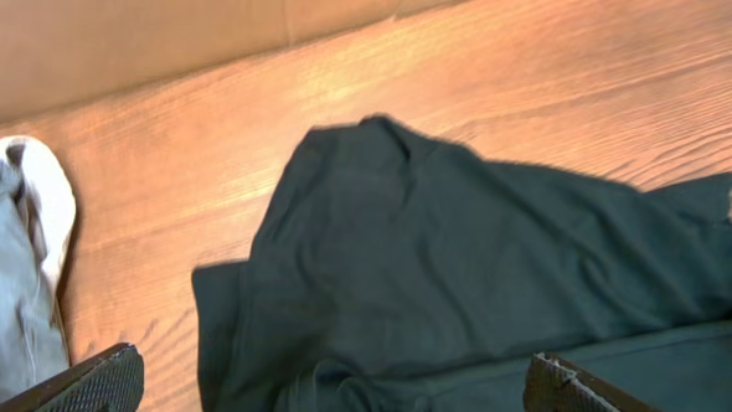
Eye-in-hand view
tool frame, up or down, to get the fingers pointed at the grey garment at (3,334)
down
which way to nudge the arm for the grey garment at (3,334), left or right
left
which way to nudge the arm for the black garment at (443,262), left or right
right
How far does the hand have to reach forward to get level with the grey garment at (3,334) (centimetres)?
17.0
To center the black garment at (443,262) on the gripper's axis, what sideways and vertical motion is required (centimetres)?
right 11.0 and down 14.4
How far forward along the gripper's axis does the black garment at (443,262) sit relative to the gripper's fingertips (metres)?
0.284
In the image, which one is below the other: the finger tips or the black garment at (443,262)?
the finger tips
